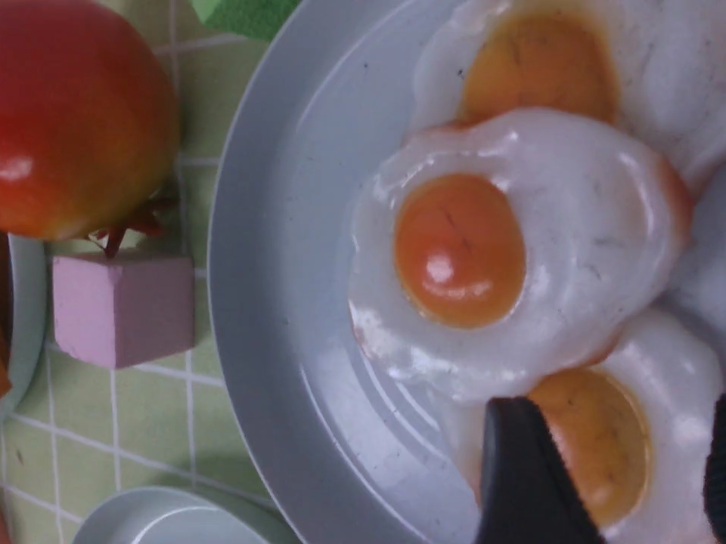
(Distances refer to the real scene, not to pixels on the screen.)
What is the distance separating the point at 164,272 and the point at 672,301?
16.5 centimetres

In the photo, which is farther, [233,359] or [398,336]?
[233,359]

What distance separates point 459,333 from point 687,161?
65 mm

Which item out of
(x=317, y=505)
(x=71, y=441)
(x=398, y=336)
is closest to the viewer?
(x=398, y=336)

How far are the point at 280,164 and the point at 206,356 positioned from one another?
8.3 centimetres

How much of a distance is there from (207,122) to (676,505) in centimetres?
18.6

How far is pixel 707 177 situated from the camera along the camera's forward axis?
15.2cm

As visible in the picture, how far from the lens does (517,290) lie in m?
0.162

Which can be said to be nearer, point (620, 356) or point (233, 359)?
point (620, 356)

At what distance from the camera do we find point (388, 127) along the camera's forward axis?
0.195m

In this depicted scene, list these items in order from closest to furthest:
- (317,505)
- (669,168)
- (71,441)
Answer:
(669,168), (317,505), (71,441)

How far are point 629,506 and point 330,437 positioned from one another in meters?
0.092

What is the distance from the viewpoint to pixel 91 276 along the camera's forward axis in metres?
0.232

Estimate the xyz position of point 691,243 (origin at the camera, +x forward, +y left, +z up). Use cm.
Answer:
(15.6, -7.4, 0.6)

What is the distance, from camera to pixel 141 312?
0.238 m

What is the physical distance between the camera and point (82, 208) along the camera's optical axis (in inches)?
8.45

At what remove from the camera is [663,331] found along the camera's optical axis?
157 millimetres

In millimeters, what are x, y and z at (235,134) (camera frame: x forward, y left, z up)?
(208, 39, 42)

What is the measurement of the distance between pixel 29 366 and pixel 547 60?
263mm

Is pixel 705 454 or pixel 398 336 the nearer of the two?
pixel 705 454

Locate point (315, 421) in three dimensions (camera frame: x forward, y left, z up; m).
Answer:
(0.221, 0.015, -0.048)

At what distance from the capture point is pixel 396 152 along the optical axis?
0.584 feet

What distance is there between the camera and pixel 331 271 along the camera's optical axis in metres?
0.215
